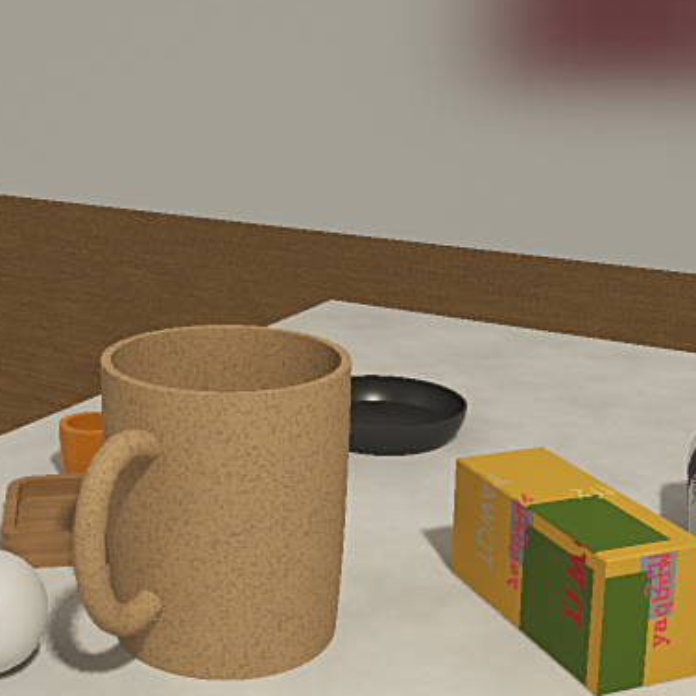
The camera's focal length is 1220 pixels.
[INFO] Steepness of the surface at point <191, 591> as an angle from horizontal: 88 deg
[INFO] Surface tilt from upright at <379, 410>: 90 deg
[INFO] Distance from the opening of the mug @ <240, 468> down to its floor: 9.4 centimetres
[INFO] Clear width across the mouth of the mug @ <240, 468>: 7.9 centimetres
